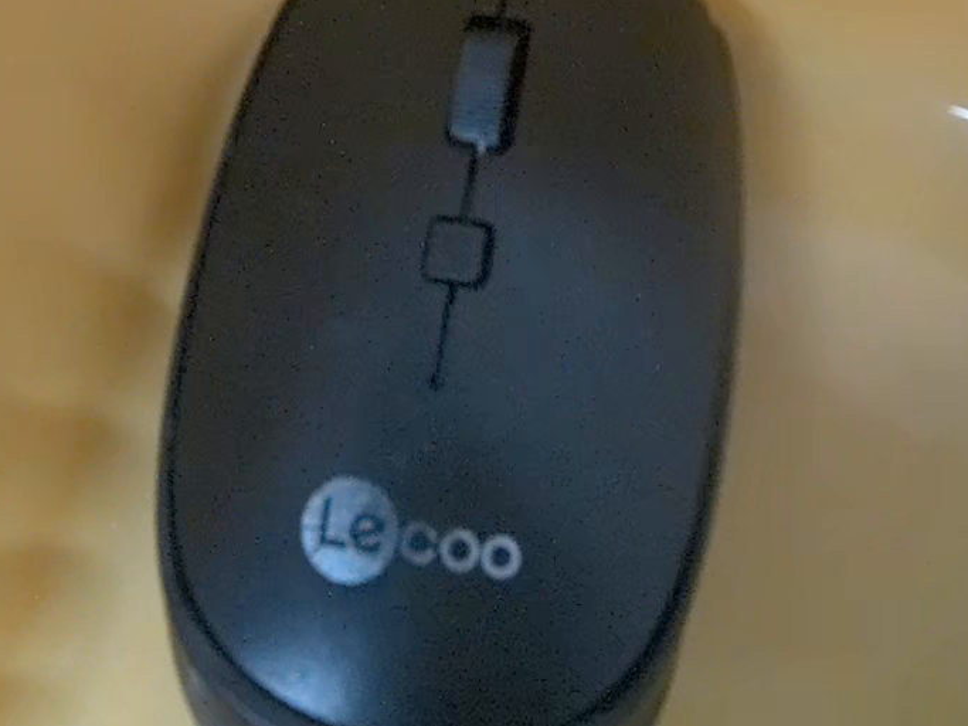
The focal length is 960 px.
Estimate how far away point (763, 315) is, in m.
0.116
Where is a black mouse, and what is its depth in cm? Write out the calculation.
Location: (457, 329)
Endpoints: (179, 335), (724, 431)
Size in the image = √((724 − 179)² + (431 − 335)²) = 553 px
Real size ≈ 5.3 cm
Depth = focal length × real size / size in the image = 960 × 5.3 / 553 = 9.2 cm
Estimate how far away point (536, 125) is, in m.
0.096
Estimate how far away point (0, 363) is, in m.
0.096
